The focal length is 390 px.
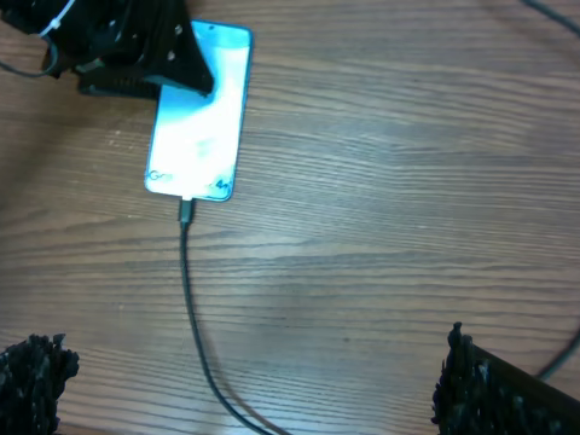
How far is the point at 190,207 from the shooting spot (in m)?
0.342

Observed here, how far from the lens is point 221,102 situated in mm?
345

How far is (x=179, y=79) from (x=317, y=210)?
0.156 m

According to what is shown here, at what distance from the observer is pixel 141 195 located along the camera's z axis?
0.351m

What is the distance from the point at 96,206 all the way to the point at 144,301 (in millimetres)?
100

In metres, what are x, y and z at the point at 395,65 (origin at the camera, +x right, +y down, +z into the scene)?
(0.092, -0.133, 0.351)

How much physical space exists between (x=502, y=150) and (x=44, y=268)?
42.3 centimetres

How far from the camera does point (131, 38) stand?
0.236 meters

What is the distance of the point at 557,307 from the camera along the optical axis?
337 mm

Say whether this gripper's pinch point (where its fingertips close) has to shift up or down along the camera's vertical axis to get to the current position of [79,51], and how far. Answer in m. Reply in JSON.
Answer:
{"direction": "up", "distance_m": 0.144}

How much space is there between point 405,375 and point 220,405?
16.1cm

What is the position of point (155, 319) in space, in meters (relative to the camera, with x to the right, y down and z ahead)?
(-0.122, 0.092, 0.345)

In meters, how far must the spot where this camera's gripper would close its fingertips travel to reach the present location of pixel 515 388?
0.053

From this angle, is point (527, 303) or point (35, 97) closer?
point (527, 303)

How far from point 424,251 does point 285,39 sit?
22.5 centimetres

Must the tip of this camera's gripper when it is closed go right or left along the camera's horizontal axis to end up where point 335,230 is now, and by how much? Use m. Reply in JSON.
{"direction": "right", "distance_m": 0.047}

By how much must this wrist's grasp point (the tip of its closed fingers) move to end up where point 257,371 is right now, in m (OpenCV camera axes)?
(-0.020, 0.100, 0.246)

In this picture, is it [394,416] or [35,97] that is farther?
[35,97]

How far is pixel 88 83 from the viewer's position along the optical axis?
0.286 m

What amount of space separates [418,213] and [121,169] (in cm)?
26.9

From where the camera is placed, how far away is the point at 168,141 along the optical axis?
34.3 cm

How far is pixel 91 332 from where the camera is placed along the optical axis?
1.135 ft

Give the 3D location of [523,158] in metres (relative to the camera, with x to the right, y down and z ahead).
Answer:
(0.195, -0.049, 0.344)

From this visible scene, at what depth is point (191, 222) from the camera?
348 millimetres
